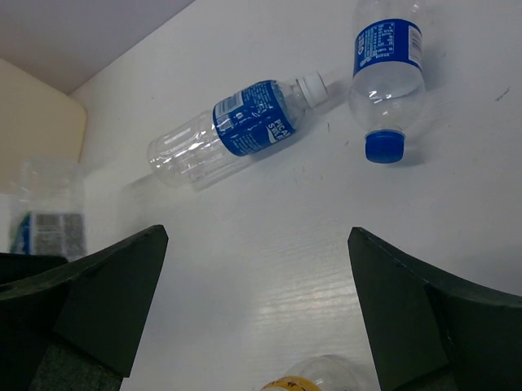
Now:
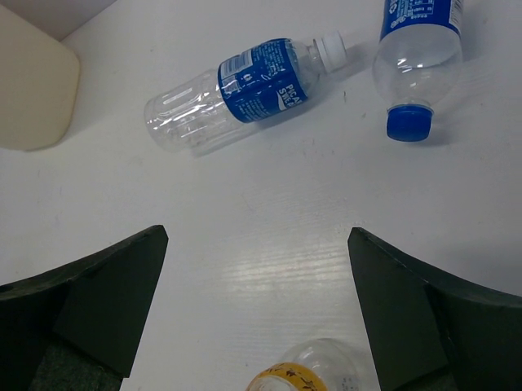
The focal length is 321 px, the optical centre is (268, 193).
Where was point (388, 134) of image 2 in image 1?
[367, 158]
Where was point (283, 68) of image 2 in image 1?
[271, 106]
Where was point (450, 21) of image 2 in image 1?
[410, 58]
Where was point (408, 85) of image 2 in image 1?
[380, 113]
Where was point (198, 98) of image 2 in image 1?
[196, 137]
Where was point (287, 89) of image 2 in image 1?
[275, 123]
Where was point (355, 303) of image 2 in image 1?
[352, 317]
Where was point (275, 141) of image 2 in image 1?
[268, 171]
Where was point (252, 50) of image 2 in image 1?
[242, 91]
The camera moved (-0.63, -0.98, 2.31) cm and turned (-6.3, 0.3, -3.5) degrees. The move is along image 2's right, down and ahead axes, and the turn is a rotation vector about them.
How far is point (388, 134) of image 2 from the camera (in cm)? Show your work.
In image 1: (367, 158)
Lens distortion: small
With the camera's turn undone = (367, 158) rotated by (6.3, -0.3, 3.5) degrees = (370, 128)
Parallax in x = 370 - 388 = -18 px
Pixels from centre = 370 - 268 = 102 px
Depth = (focal length * move right - pixels from centre * move ahead) / parallax = (321 * (-0.63) - 102 * 2.31) / (-18) = (-202.23 - 235.62) / (-18) = -437.85 / (-18) = 24.3 cm
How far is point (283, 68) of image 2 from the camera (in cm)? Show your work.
In image 1: (271, 106)
Lens distortion: small
With the camera's turn undone = (271, 106) rotated by (6.3, -0.3, 3.5) degrees = (276, 67)
Parallax in x = 276 - 283 = -7 px, too small to triangulate
Estimated depth ~ 27.5 cm
